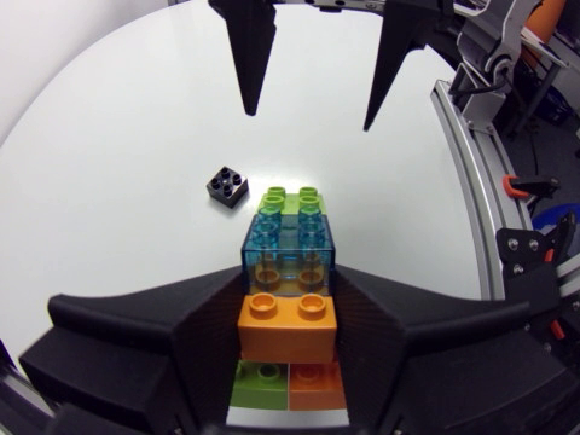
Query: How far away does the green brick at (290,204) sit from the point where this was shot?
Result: around 5.3 in
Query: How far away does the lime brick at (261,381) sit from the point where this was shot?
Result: around 3.7 in
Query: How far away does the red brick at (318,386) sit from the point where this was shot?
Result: around 3.5 in
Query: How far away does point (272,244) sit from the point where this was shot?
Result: around 3.8 in
